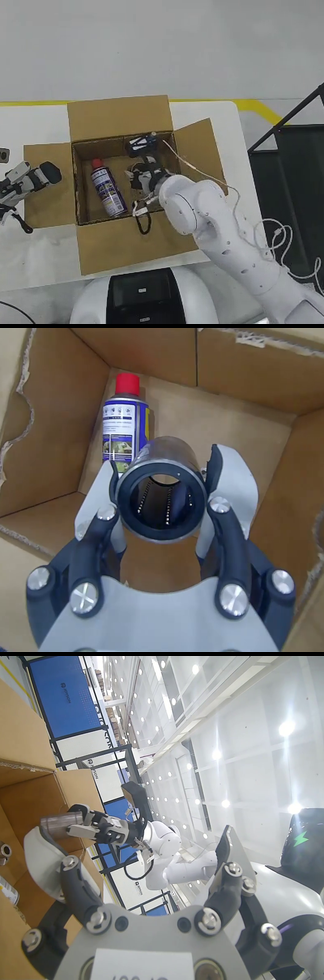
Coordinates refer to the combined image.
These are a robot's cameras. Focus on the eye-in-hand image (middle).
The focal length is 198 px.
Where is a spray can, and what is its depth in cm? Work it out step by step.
Pixel: (120, 426)
Endpoints: (102, 422), (148, 422)
Size in the image = 148 - 102 = 46 px
True size ≈ 5.8 cm
Distance from the camera = focal length · true size / size in the image = 198 · 5.8 / 46 = 25.0 cm
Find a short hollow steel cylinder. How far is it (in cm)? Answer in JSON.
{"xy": [163, 500], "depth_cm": 12.9}
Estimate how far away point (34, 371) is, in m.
0.190
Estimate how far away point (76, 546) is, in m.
0.077
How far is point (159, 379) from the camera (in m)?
0.303
